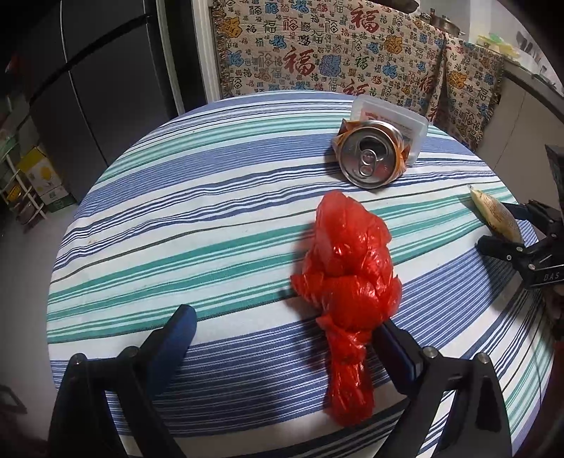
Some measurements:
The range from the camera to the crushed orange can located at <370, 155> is 15.9 cm.
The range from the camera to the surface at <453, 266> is 12.6 cm.
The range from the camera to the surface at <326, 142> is 22.3 cm.
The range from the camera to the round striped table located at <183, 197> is 16.8 cm.
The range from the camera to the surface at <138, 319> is 10.7 cm.
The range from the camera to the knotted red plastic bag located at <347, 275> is 9.3 cm.
